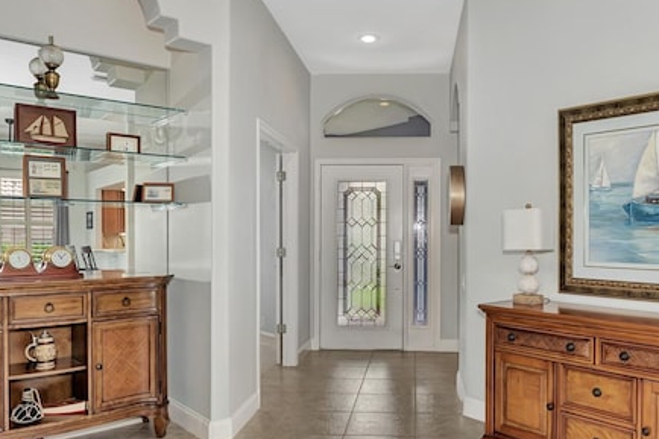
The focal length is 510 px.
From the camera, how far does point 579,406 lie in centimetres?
243

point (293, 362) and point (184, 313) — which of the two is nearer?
point (184, 313)

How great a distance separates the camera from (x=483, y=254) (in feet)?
11.4

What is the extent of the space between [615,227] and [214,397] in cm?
260

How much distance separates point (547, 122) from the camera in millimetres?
3114

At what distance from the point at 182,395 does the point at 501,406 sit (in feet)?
6.86

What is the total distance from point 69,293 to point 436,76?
13.7ft

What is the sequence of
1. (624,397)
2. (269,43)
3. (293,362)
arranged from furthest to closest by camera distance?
(293,362)
(269,43)
(624,397)

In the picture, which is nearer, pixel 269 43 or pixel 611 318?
pixel 611 318

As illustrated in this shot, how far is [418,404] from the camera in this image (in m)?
3.77

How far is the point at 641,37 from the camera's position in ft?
8.74

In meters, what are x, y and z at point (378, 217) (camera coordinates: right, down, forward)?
(0.55, -0.02, 5.60)

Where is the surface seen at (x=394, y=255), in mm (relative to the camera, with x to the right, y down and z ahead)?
(717, 400, 5541)

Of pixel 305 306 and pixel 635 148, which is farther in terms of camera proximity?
pixel 305 306

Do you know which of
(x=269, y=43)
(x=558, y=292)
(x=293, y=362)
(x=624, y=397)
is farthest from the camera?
(x=293, y=362)

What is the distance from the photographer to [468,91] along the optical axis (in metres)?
3.58

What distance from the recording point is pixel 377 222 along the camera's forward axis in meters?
5.60

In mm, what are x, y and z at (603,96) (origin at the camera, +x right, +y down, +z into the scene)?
(1588, -713, 2830)

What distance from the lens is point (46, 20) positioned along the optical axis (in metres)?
3.29

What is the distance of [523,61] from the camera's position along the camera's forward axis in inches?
128

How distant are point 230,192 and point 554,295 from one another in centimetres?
214

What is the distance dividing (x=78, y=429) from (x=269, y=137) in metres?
2.41

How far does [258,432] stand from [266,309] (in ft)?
6.54
